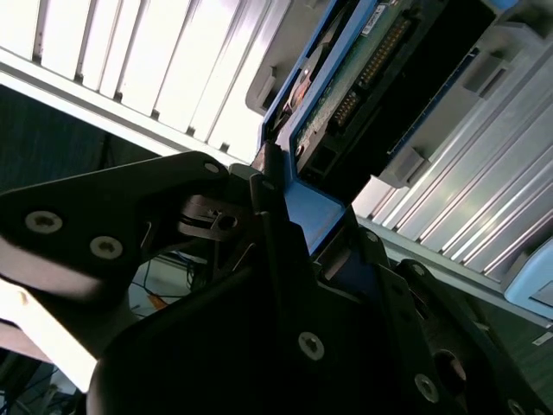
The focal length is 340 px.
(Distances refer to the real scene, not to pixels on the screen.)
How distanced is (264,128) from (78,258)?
0.178 m

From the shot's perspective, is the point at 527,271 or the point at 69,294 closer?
the point at 69,294

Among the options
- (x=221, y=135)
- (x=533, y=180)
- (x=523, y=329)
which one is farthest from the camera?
(x=523, y=329)

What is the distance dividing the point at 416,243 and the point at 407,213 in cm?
5.0

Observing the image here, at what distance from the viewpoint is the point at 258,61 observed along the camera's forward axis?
0.332 metres

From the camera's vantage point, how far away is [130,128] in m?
0.367

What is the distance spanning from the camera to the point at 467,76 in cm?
33.0

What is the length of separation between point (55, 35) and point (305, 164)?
32.0 centimetres

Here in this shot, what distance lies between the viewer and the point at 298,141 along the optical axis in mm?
159

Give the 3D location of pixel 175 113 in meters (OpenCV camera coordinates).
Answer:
(-0.105, -0.096, 0.360)

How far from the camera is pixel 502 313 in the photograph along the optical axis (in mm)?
1702

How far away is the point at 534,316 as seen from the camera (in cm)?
51.5

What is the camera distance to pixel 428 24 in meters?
0.109

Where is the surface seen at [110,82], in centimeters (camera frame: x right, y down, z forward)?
(-16.6, -12.3, 34.2)

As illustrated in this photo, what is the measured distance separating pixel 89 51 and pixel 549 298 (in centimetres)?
62.4

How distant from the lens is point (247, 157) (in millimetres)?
386

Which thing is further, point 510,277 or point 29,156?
point 29,156

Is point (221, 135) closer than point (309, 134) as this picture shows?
No

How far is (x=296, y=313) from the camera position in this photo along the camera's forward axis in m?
0.074

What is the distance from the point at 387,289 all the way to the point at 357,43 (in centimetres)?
9.7

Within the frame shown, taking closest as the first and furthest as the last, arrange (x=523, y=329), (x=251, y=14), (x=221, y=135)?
1. (x=251, y=14)
2. (x=221, y=135)
3. (x=523, y=329)

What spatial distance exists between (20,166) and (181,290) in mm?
776

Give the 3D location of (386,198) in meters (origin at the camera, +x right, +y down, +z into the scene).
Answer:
(0.134, -0.008, 0.413)
